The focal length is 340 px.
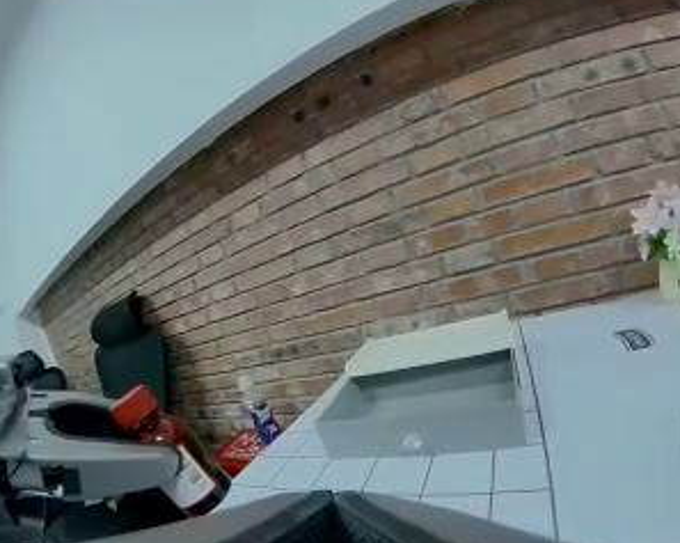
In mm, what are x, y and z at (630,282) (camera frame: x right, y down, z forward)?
(599, 4, 601)

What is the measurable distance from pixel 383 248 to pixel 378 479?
0.579 meters

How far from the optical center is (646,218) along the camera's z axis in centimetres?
47.5

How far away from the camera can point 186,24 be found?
0.813 metres

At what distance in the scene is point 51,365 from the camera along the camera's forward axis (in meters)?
1.954

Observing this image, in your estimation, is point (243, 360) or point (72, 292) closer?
point (243, 360)

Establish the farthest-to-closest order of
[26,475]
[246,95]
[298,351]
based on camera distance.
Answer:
[298,351], [246,95], [26,475]

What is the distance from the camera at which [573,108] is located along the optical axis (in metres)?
0.611

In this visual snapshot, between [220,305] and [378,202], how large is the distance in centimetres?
62.1

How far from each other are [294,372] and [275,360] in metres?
0.071

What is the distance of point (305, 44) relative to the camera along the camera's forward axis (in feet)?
2.254

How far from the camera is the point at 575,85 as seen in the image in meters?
0.601

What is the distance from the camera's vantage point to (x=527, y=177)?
672 millimetres

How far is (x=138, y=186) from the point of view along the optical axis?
3.381 ft

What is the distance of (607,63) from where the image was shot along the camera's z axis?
0.564 m

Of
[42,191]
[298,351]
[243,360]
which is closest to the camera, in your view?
[298,351]

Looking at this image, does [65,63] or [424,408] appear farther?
[65,63]

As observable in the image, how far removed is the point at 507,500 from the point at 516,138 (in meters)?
0.676

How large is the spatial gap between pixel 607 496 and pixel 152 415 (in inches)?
13.84

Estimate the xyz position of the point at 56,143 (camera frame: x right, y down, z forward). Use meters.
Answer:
(-1.185, -0.586, 1.207)

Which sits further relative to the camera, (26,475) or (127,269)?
(127,269)

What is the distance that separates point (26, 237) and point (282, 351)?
1.669m

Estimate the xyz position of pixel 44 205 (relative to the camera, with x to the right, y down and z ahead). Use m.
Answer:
(-1.365, -0.358, 1.332)
